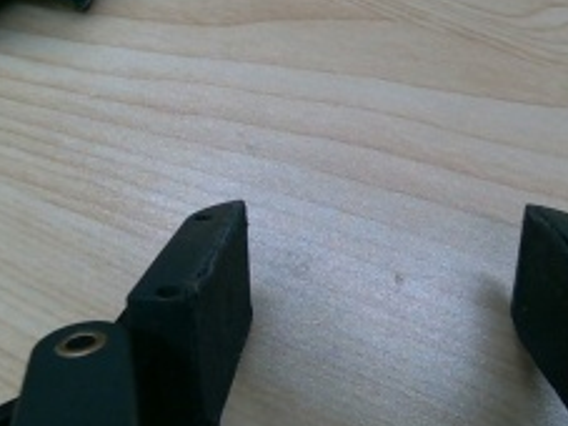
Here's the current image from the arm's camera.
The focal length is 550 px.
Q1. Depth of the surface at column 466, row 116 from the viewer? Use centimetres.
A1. 12.9 cm.

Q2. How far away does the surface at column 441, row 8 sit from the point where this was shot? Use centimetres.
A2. 15.0 cm.

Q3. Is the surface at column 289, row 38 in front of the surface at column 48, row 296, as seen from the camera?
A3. No.

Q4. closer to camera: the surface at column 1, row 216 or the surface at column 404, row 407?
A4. The surface at column 404, row 407.

